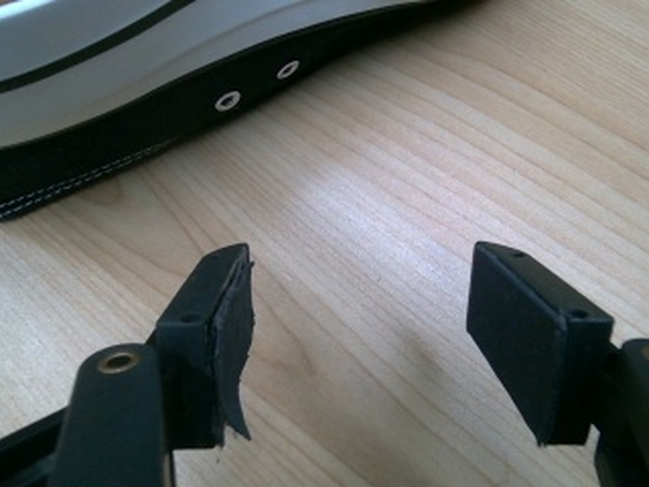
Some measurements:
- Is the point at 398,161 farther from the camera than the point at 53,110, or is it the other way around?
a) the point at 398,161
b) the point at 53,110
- a
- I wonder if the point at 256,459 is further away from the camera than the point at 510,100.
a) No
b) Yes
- a
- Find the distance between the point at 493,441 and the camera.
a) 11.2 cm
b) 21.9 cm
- a
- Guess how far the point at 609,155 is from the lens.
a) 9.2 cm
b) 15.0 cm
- b
